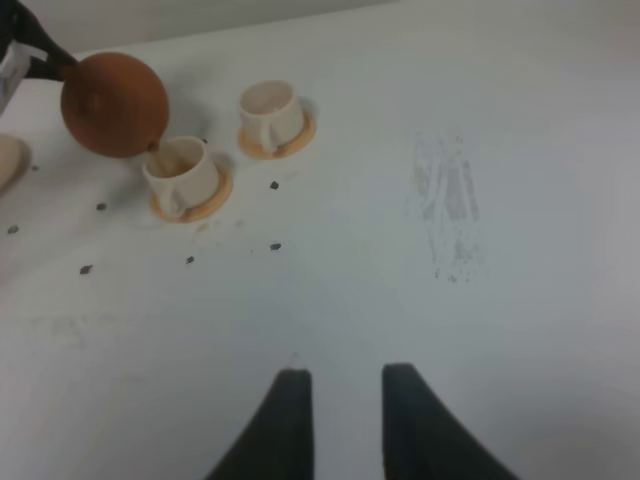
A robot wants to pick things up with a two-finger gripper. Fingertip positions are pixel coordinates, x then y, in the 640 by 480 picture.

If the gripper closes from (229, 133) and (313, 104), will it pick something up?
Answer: Yes

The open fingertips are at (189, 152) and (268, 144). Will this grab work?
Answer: No

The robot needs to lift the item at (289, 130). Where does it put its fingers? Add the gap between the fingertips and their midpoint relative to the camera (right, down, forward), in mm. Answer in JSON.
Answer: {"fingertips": [[234, 135], [313, 111]], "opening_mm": 77, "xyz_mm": [-41, -113, 564]}

